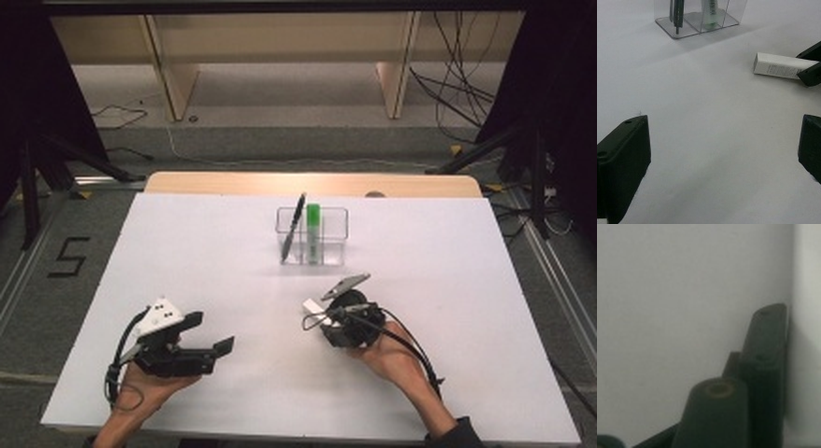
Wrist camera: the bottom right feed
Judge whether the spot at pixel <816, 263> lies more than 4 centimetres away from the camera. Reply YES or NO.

YES

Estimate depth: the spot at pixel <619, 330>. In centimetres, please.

13.1 centimetres

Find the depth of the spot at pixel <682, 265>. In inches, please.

5.1 inches

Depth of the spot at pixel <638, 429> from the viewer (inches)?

4.8 inches

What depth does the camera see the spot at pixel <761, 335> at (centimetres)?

7.7 centimetres

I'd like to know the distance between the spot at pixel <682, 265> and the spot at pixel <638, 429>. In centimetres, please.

5.7 centimetres

